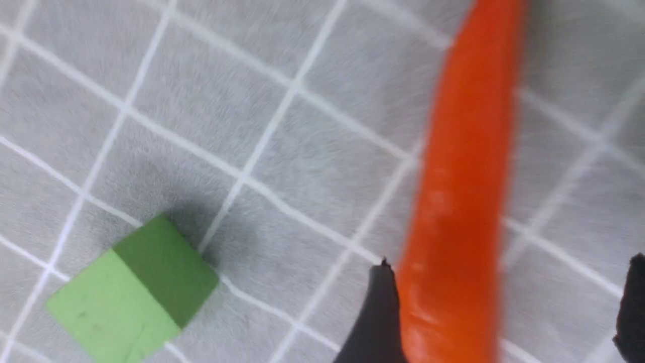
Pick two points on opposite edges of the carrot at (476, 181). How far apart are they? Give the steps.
True size ≈ 2.9 cm
Edges: (420, 178), (507, 184)
Size in pixels = √((507 - 420)² + (184 - 178)²) = 87 px
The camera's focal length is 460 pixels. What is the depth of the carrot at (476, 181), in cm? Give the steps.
Distance from the camera = focal length × true size / size in pixels = 460 × 2.9 / 87 = 15.3 cm
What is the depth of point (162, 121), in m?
0.185
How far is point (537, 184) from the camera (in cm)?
17.3
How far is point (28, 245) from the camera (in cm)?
20.6
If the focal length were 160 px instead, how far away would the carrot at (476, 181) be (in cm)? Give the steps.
Distance from the camera = focal length × true size / size in pixels = 160 × 2.9 / 87 = 5.3 cm
